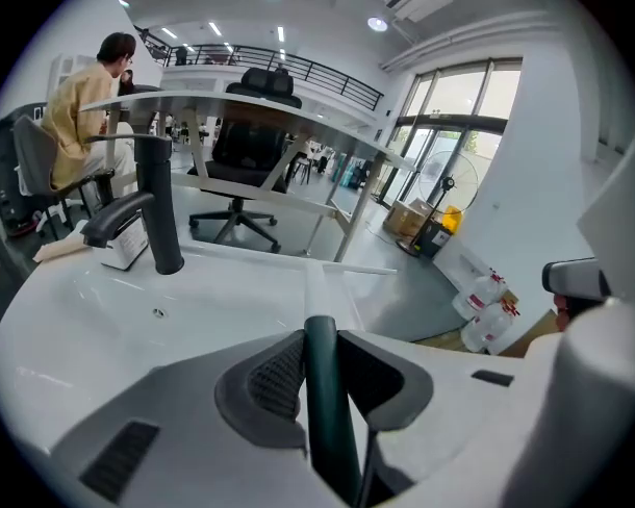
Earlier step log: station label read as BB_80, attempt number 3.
the depth at the dark green handle near 323,399?
Answer:
7 centimetres
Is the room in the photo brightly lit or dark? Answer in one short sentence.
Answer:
The room is brightly lit.
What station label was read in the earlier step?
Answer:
BB_80
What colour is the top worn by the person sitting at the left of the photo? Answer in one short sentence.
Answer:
The person's top is pale yellow.
What distance is point 430,286 from the camera at?
Answer:
145 centimetres
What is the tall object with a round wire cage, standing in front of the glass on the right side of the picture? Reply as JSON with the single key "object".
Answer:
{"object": "pedestal fan"}
Point 198,205 — depth?
Answer:
116 centimetres
